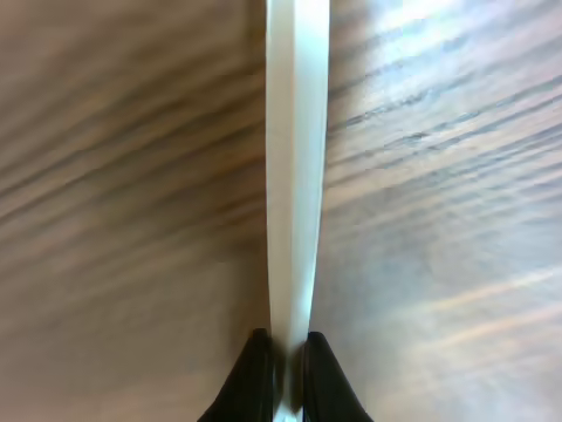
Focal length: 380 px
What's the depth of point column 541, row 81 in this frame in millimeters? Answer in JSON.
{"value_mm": 86}
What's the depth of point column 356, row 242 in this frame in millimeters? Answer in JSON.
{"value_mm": 107}
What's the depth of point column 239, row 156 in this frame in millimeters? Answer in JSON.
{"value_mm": 100}
